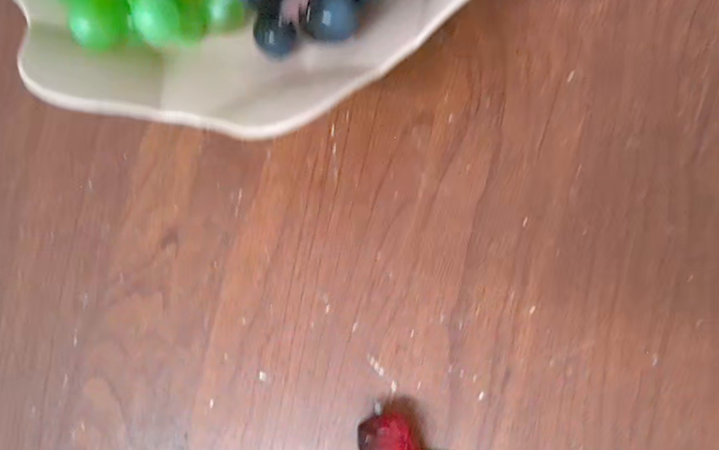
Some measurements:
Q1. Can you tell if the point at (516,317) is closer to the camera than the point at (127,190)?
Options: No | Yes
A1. Yes

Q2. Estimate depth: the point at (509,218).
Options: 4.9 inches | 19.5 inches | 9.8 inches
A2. 9.8 inches

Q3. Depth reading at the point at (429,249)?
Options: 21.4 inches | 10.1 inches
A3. 10.1 inches

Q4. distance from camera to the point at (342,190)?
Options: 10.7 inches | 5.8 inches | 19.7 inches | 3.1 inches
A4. 10.7 inches

